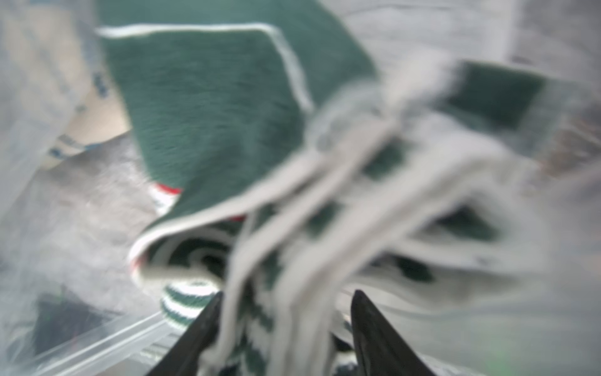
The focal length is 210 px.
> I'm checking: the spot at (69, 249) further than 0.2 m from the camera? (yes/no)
Yes
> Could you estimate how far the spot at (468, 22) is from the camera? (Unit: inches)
3.6 in
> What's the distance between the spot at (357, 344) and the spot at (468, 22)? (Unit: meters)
0.135 m
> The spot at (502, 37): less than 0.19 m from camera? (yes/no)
Yes
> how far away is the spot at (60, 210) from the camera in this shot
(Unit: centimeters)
22.7 cm
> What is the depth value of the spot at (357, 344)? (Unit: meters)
0.085 m
